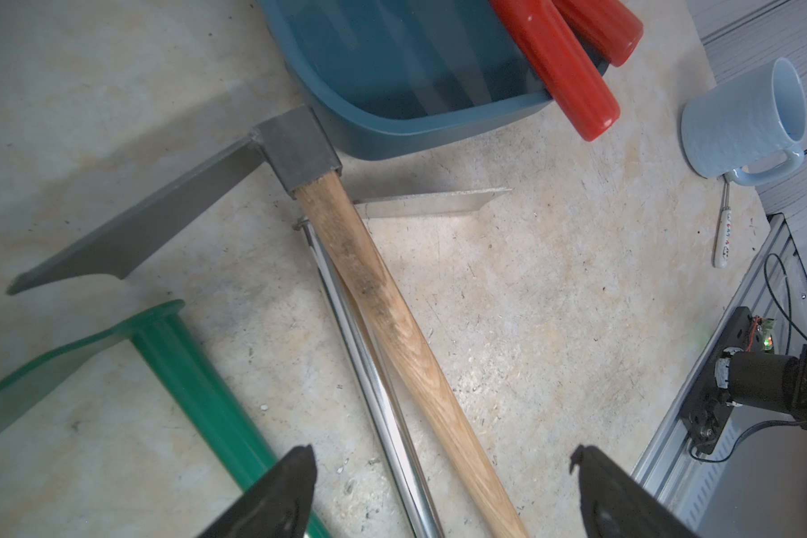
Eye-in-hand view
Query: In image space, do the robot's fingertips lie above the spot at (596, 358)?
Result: No.
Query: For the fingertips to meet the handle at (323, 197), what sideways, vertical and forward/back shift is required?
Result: 0.057 m to the left, 0.056 m up, 0.091 m forward.
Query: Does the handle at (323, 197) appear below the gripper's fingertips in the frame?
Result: No.
